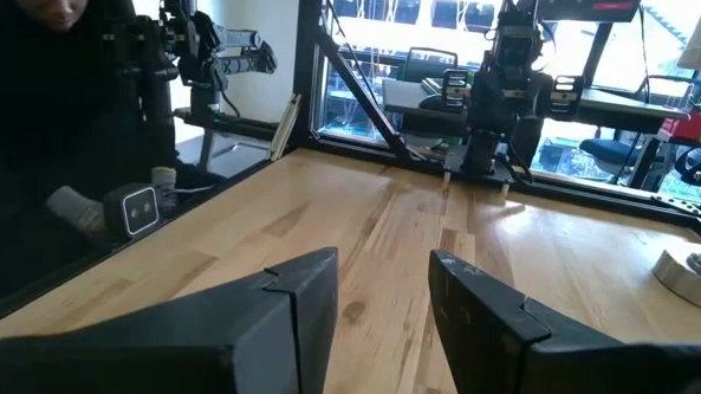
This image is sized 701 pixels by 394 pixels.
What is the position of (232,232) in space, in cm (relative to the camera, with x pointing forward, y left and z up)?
(45.8, 14.1, -4.2)

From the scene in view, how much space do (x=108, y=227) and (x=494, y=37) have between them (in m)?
0.567

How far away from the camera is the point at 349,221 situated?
1.705 feet

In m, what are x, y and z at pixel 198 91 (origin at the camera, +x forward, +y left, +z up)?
(0.841, 0.336, 0.232)

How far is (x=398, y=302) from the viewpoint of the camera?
376mm

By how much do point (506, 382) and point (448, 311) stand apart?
0.026 metres

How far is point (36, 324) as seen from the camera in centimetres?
29.8

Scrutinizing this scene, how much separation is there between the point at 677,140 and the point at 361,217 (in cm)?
257.8

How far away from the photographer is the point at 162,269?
38.0 cm

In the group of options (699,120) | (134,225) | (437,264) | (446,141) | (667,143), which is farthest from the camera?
(667,143)

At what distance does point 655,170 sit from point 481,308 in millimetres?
3300

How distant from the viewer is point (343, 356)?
305mm

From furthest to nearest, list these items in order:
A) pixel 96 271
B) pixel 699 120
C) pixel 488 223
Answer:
1. pixel 699 120
2. pixel 488 223
3. pixel 96 271

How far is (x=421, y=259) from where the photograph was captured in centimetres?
45.5

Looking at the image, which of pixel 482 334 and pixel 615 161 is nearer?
pixel 482 334

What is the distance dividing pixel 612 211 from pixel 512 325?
753 mm

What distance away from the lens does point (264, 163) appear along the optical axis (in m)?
0.681

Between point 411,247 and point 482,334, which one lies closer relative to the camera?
point 482,334

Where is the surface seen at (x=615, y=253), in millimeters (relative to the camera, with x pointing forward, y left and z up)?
(523, -367, -79)

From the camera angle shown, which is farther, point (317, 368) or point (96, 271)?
point (96, 271)

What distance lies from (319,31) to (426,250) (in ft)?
1.539

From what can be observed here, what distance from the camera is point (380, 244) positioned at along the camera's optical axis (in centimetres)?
47.6

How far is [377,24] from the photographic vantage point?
3589 mm
